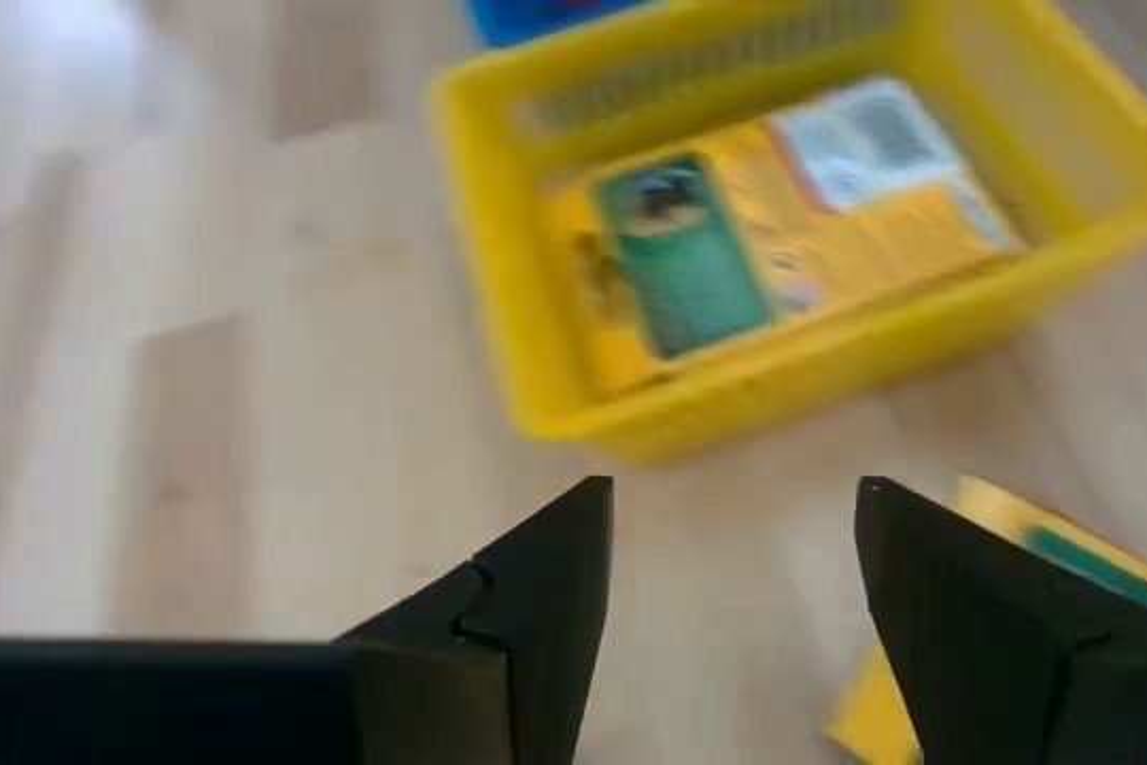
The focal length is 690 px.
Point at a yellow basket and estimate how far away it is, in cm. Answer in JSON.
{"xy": [680, 66], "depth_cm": 19.6}
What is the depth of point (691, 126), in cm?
21.0
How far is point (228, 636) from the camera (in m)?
0.178
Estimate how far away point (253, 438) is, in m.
0.204
